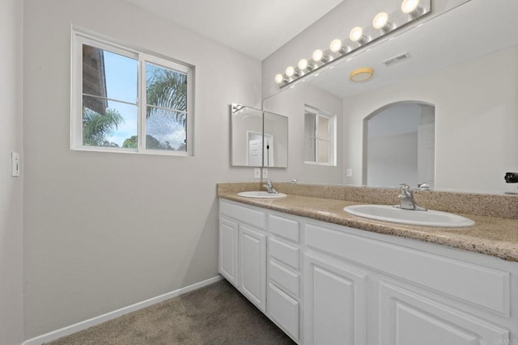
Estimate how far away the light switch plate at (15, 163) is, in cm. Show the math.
Endpoints: (15, 152), (15, 177)
Physical size: about 13.1 cm
Apparent size = 177 - 152 = 25 px
Focal length: about 210 px
Distance from the camera = focal length * physical size / apparent size = 210 * 13.1 / 25 = 110.0 cm
